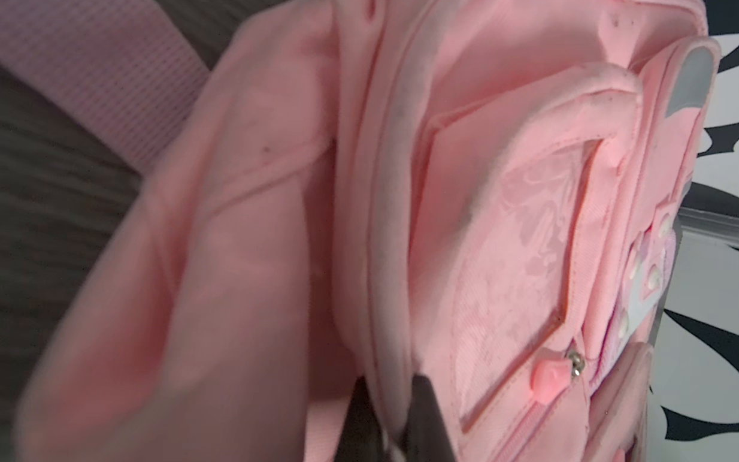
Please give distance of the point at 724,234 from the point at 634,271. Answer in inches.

23.6 inches

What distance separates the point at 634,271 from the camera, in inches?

9.0 inches

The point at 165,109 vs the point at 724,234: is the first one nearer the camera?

yes

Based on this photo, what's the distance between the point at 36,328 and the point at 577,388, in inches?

8.7 inches

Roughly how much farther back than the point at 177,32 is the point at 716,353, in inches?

21.8 inches

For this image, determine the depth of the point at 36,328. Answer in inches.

3.3 inches

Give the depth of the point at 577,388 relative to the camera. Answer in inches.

8.4 inches

